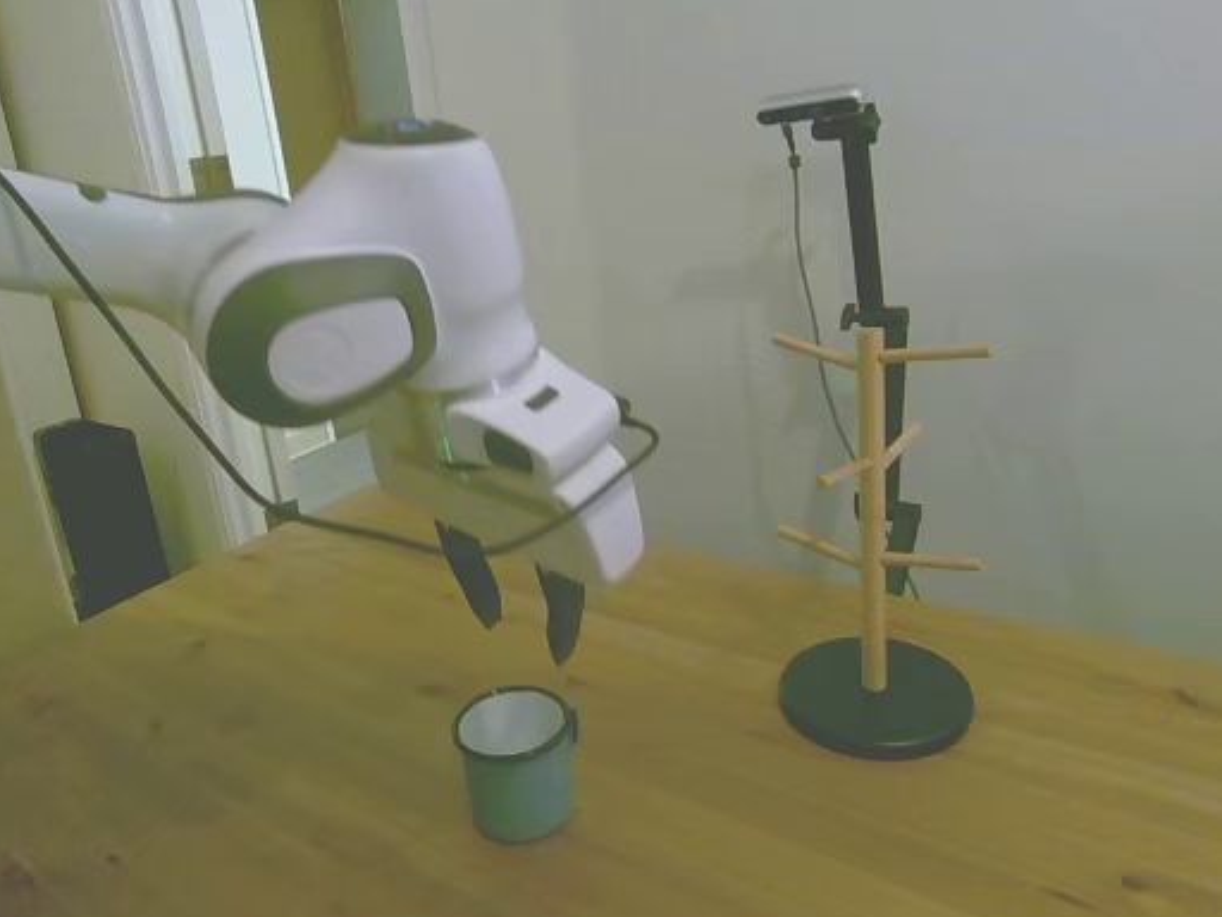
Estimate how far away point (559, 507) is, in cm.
51.9
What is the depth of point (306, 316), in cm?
42.9
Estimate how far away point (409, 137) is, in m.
0.466
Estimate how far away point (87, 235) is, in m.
0.490
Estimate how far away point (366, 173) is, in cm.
45.3
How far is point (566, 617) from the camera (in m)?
0.596
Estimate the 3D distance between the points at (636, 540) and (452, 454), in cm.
11.5
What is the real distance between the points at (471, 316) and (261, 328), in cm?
11.0
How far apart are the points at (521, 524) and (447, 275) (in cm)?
16.3
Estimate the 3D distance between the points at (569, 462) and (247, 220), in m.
0.215
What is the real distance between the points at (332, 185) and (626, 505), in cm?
23.1
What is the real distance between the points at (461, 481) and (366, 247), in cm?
18.0
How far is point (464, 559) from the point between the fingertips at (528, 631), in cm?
6.8
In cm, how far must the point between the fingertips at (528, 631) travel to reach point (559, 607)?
7.0
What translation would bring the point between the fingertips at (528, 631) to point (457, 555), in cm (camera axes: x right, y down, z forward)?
-4.9, -5.4, -0.6
